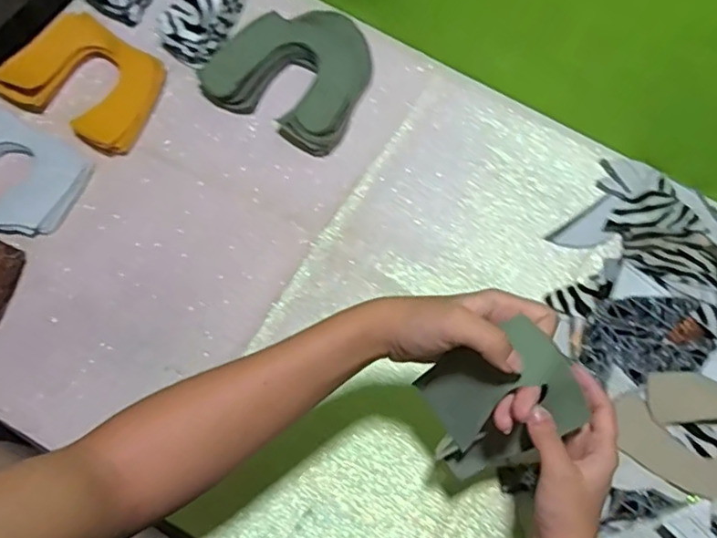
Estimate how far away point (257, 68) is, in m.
0.702
